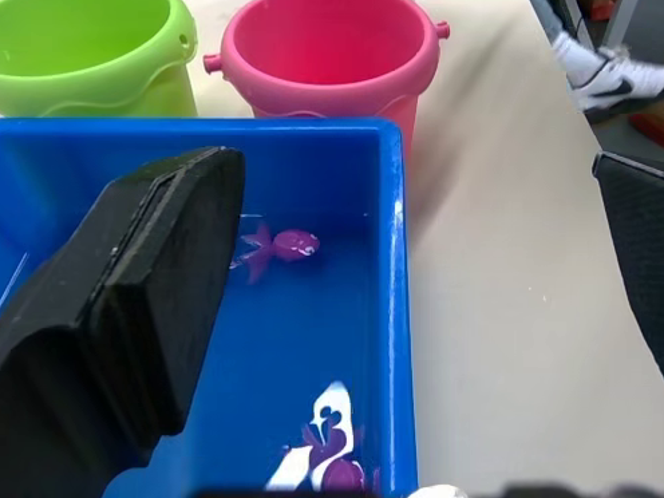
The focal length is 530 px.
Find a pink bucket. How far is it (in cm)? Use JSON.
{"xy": [324, 50], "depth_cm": 34.3}
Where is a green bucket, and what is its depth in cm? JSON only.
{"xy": [48, 58], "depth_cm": 31.2}
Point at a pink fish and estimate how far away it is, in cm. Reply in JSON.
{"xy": [292, 245], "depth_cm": 27.6}
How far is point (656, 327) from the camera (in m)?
0.082
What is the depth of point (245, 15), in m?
0.301
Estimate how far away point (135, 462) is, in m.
0.069
